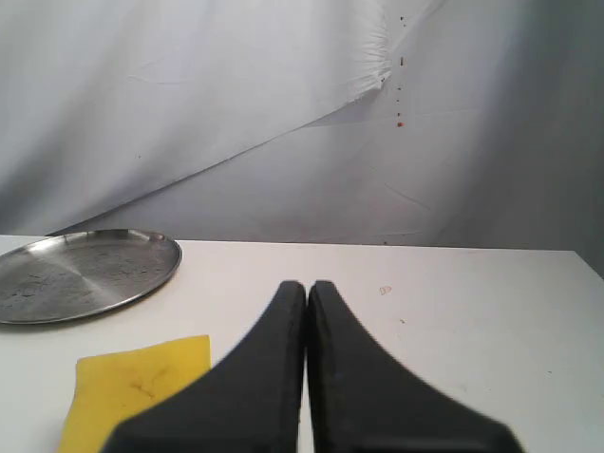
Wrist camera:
[request] Please compute the straight-line distance between pixel (485, 49) and pixel (248, 217). Measure in mm. Format: JSON
[reply] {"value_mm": 494}
[request] Let me know the depth of pixel (508, 26). Measure in mm. Format: JSON
[reply] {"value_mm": 726}
[request] When you look at this photo, can you tell me which of the two, pixel (74, 264) or pixel (248, 314), is positioned farther away from the camera that took it? Format: JSON
[reply] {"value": "pixel (74, 264)"}
[request] From pixel (508, 26), how far is pixel (458, 208)? Measure in mm. Format: JSON
[reply] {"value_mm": 314}
